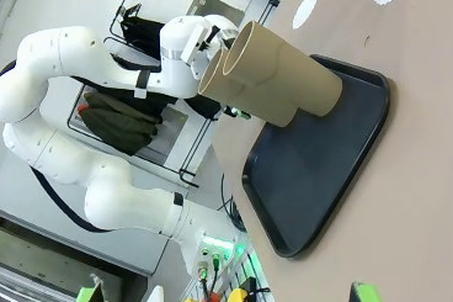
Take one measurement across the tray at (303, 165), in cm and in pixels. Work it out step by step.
Physical span ≈ 26.5 cm
Opposite edges: (263, 225), (362, 68)
Span in the image = sqrt((362 - 263)^2 + (225 - 68)^2) = 186 px
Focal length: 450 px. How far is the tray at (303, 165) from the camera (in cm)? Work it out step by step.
Depth = focal length * physical span / span in the image = 450 * 26.5 / 186 = 64.1 cm
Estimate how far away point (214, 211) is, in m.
1.117
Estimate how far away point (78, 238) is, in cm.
463.3
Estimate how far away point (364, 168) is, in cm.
49.0
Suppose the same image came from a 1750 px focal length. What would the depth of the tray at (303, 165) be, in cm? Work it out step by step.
Depth = focal length * physical span / span in the image = 1750 * 26.5 / 186 = 249.3 cm
